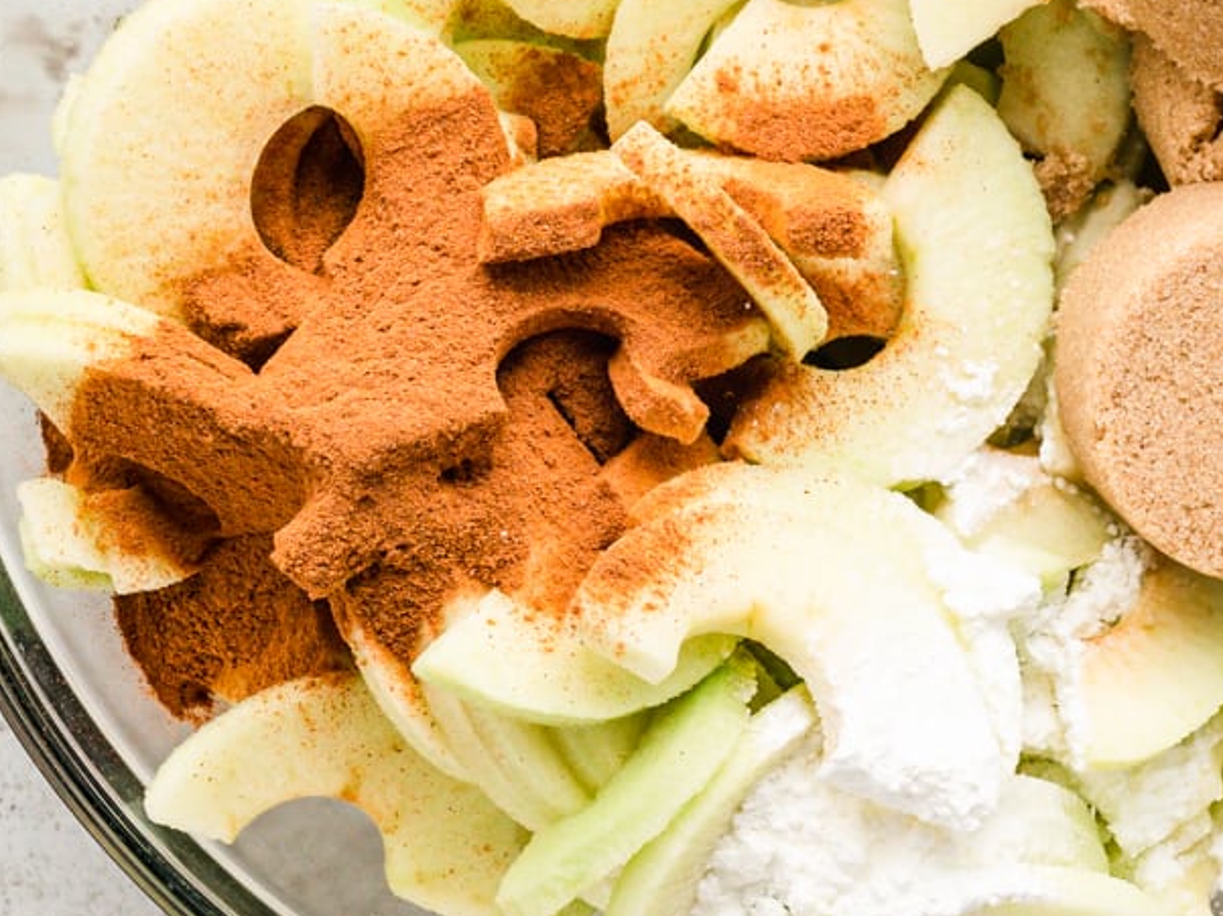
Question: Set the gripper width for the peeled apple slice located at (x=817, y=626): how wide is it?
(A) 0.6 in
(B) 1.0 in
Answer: (B) 1.0 in

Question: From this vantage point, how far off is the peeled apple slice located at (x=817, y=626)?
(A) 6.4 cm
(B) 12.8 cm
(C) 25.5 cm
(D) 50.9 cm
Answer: (D) 50.9 cm

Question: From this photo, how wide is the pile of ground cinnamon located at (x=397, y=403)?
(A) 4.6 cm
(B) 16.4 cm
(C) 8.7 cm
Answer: (C) 8.7 cm

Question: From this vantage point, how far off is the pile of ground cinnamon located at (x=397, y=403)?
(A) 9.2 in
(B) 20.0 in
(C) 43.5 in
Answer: (B) 20.0 in

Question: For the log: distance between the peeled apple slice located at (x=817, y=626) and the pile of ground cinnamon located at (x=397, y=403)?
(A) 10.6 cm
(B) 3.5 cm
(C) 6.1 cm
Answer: (C) 6.1 cm

